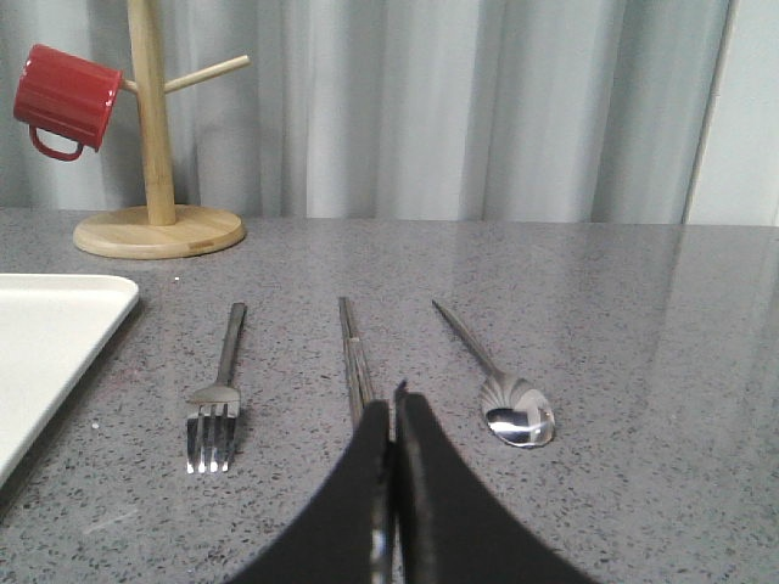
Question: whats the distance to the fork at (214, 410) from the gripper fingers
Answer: Around 19.3 cm, I'd say.

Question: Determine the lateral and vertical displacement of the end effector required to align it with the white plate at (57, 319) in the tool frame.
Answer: You'd move 21.9 cm left and 9.3 cm down.

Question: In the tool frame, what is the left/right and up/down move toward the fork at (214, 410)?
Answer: Shift 8.6 cm left and 8.9 cm down.

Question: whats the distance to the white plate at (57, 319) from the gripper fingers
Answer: Around 35.2 cm, I'd say.

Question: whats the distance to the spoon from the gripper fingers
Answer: Around 20.5 cm, I'd say.

